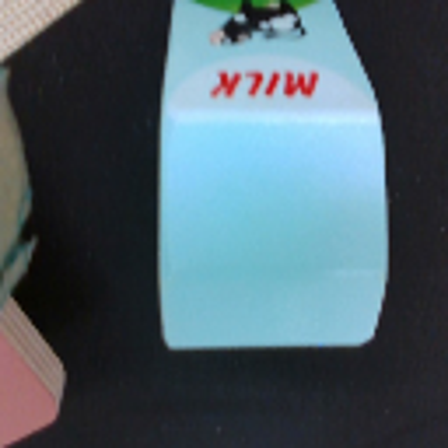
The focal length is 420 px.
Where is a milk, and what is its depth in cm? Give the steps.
Location: (271, 194)
Edges: (159, 175), (383, 175)
Span in pixels = 383 − 159 = 224 px
Actual span ≈ 4.4 cm
Distance from the camera = focal length × actual span ÷ span in pixels = 420 × 4.4 ÷ 224 = 8.3 cm
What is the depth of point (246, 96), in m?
0.087
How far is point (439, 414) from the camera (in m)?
0.221
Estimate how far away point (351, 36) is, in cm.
13.9
